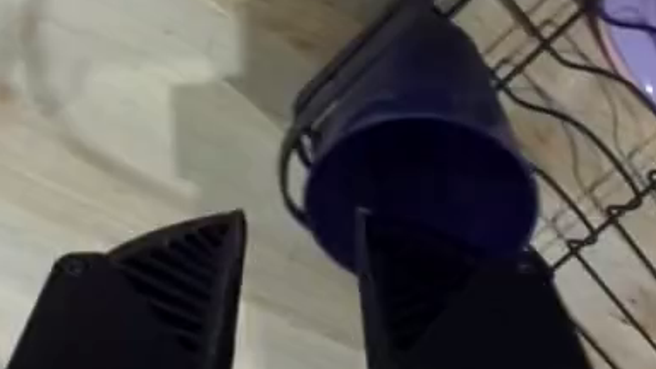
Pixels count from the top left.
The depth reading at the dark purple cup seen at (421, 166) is 0.271 m.
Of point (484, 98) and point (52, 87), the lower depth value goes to point (484, 98).
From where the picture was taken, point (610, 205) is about 0.392 m away.
